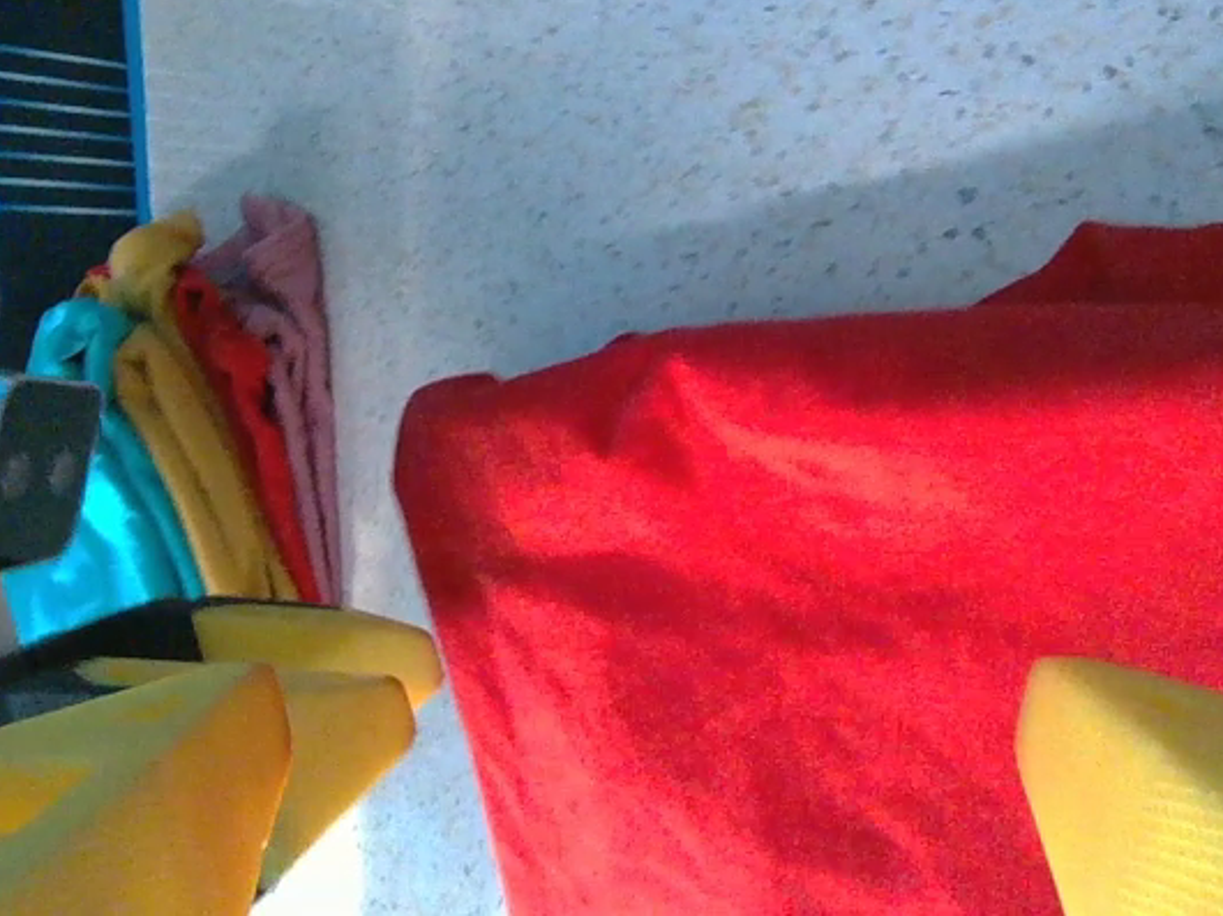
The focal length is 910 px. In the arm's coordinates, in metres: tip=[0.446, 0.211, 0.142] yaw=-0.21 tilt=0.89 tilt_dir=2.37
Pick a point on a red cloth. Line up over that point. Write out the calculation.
Red cloth: pixel (751, 571)
Where the gripper would land: (1019, 560)
Gap right in the image ≈ -0.066 m
Gap up in the image ≈ -0.015 m
Image right, in the arm's axes = (cos(yaw), sin(yaw)) = (cos(-0.21), sin(-0.21)) = (0.978, -0.208)
Image up, in the arm's axes = (-sin(yaw), cos(yaw)) = (0.208, 0.978)
Move = gap right * image right + gap up * image up = -0.066 * (0.978, -0.208) + (-0.015) * (0.208, 0.978) = (-0.068, -0.001) m
Goal = tip + move = (0.446, 0.211) + (-0.068, -0.001) = (0.378, 0.210) m
Length of the move = sqrt((-0.068)^2 + (-0.001)^2) = 0.068 m
Already lined up (within 0.02 m)? 0.068 >= 0.02, so no
